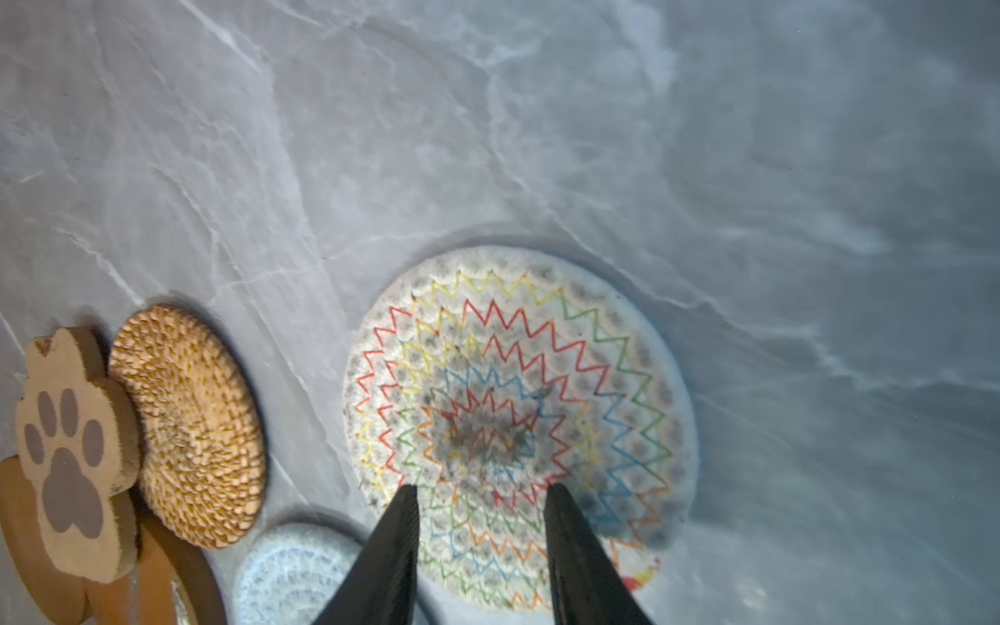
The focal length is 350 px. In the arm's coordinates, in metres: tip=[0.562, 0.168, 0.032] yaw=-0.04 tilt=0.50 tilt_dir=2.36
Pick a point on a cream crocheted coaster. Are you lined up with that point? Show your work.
Cream crocheted coaster: pixel (520, 389)
Where the gripper would land: (497, 478)
Offset right in the image ≈ 0.007 m
Offset up in the image ≈ 0.027 m
Image right, in the arm's axes = (cos(yaw), sin(yaw)) = (cos(-0.04), sin(-0.04)) = (0.999, -0.040)
Image up, in the arm's axes = (-sin(yaw), cos(yaw)) = (0.040, 0.999)
Move = offset right × image right + offset up × image up = 0.007 × (0.999, -0.040) + 0.027 × (0.040, 0.999) = (0.008, 0.027) m
Target = tip + move = (0.562, 0.168) + (0.008, 0.027) = (0.570, 0.195) m
Distance to move = √(0.008² + 0.027²) = 0.028 m
Lined up (within 0.02 m)? 0.028 ≥ 0.02, so no
